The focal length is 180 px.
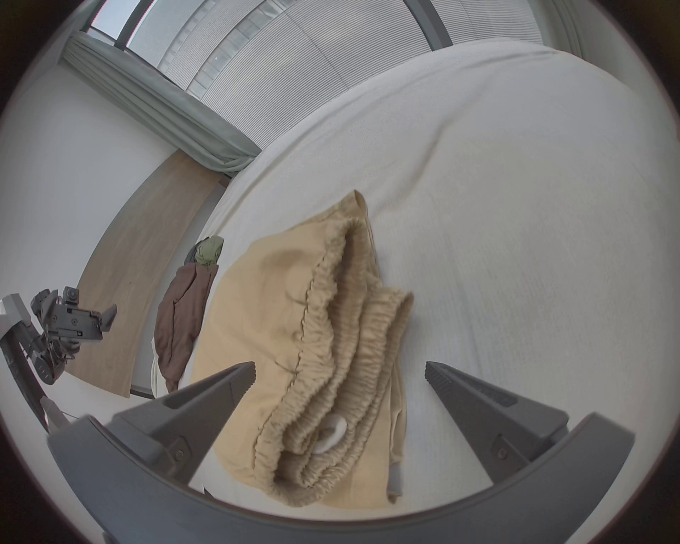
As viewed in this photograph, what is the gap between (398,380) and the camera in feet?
0.321

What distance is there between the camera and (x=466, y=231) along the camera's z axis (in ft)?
0.365

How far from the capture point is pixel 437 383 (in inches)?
2.97

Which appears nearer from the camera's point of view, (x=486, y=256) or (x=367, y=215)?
(x=486, y=256)

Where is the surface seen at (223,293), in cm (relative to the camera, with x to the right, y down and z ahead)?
(-13.6, 2.4, 19.4)

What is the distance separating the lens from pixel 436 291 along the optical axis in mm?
109

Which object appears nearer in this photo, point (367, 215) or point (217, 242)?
point (367, 215)

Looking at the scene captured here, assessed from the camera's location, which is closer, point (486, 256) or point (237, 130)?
point (486, 256)

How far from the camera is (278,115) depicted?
911mm

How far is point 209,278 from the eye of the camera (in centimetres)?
38.7

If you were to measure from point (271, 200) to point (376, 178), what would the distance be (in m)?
0.264

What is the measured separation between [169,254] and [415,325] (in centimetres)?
115.5

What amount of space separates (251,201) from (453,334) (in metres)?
0.546

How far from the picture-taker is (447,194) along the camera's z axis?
0.132 m

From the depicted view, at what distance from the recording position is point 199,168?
3.156 ft

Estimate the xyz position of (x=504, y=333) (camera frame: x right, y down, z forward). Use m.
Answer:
(0.089, 0.033, 0.075)

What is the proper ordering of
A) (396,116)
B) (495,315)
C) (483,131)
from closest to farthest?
(495,315)
(483,131)
(396,116)

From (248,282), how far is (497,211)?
22.5cm

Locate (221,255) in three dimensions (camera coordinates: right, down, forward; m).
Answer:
(-0.315, -0.047, 0.439)

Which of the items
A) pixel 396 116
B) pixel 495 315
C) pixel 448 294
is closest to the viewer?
pixel 495 315

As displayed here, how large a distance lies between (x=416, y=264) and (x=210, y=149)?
1.426m

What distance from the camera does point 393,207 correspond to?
0.529 feet
